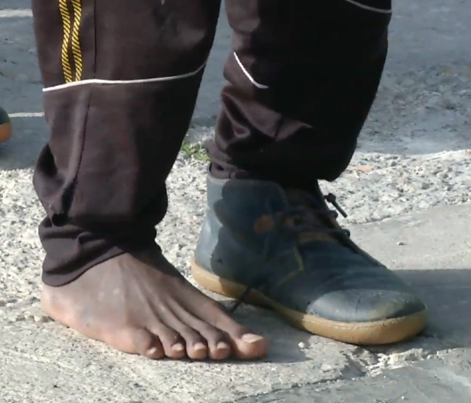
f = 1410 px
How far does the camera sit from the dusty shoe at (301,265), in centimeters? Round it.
Close to 147 cm.
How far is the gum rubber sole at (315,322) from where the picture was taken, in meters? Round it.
Somewhere near 1.43 m.
